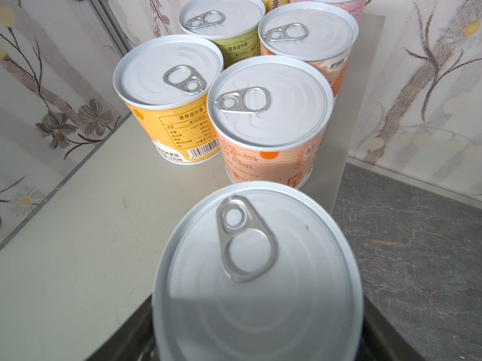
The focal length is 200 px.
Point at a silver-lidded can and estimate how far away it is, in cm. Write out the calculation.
Location: (257, 294)
Edges: (157, 271), (358, 271)
Span in pixels = 358 − 157 = 201 px
True span ≈ 7.3 cm
Depth = focal length × true span ÷ span in pixels = 200 × 7.3 ÷ 201 = 7.3 cm
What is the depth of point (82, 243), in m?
0.148
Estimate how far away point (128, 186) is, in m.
0.169
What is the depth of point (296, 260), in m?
0.077
